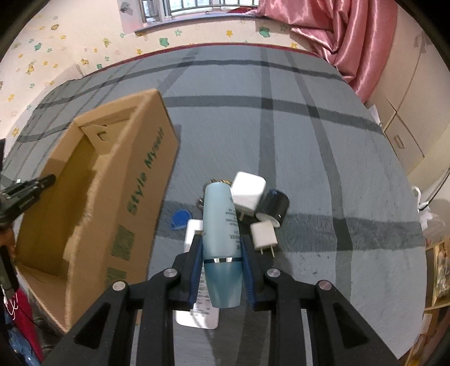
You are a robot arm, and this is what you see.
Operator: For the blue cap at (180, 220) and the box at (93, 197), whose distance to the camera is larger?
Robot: blue cap
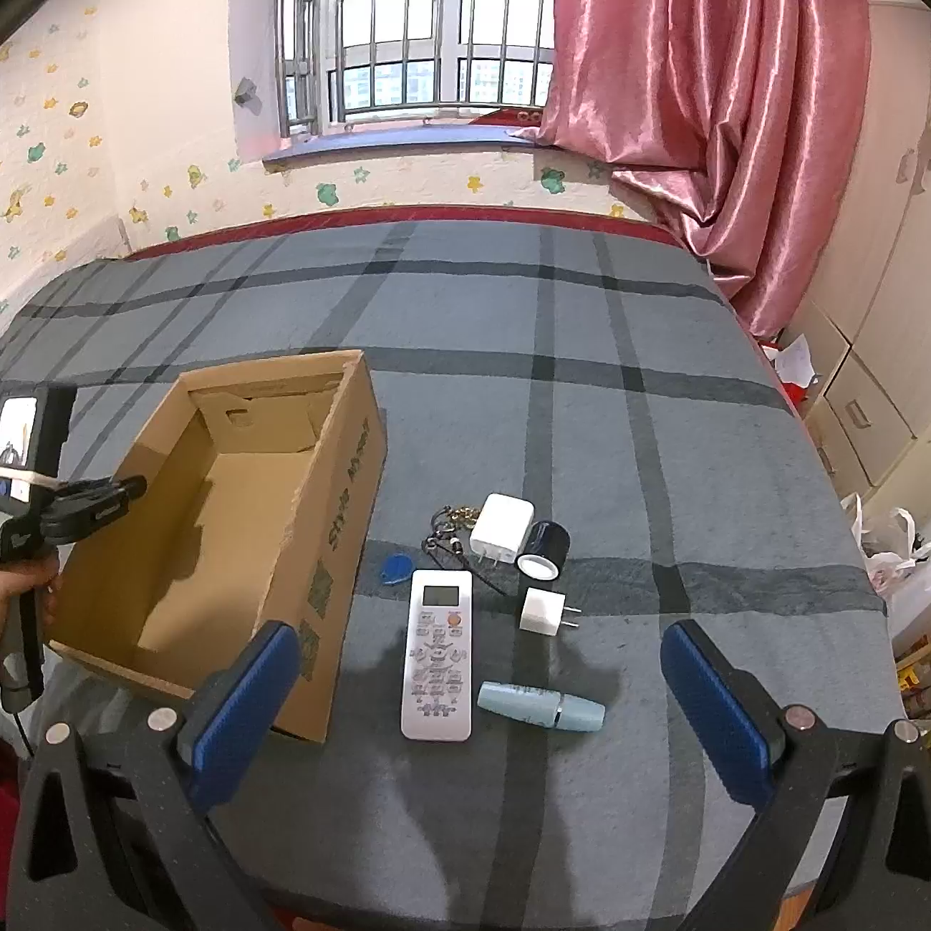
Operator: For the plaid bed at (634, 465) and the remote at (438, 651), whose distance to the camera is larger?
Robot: plaid bed
